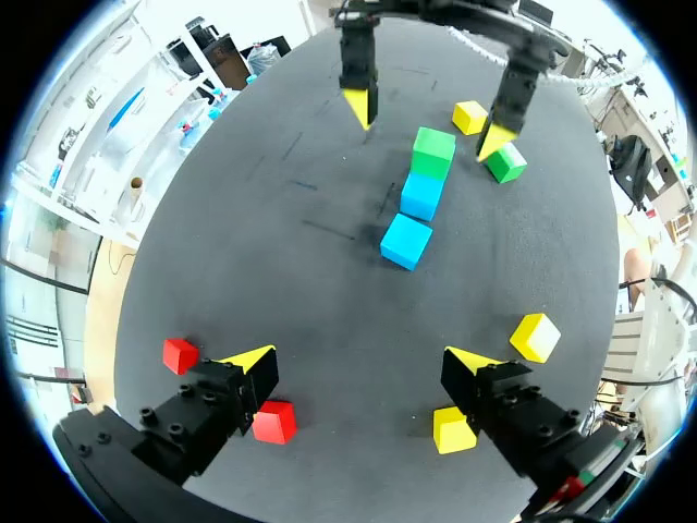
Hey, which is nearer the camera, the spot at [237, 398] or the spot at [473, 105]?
The spot at [237, 398].
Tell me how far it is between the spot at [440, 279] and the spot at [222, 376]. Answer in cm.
17.1 centimetres.
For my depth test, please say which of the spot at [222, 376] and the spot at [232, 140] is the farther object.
The spot at [232, 140].
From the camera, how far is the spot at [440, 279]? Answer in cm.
18.5 centimetres.
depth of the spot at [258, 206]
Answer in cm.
22.4 centimetres.
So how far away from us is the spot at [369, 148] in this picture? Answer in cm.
22.5 centimetres.
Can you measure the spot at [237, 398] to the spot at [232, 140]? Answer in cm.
33.8 centimetres.
